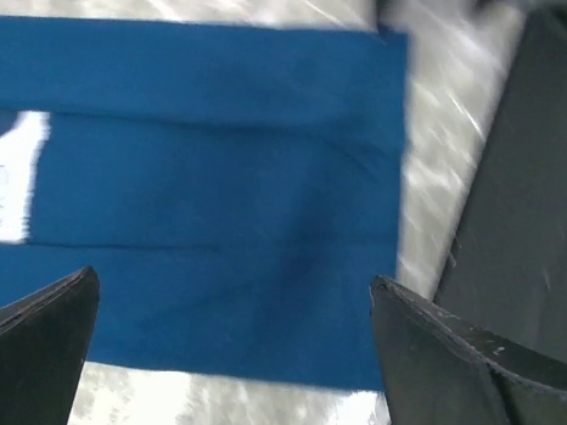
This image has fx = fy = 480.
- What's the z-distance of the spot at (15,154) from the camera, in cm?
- 34.2 centimetres
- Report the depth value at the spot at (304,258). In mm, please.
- 323 millimetres
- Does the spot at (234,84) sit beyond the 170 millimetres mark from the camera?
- yes
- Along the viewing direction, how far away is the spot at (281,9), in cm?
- 36.6 centimetres
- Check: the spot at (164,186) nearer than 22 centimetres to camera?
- no
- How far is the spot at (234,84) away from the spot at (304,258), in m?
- 0.136 metres
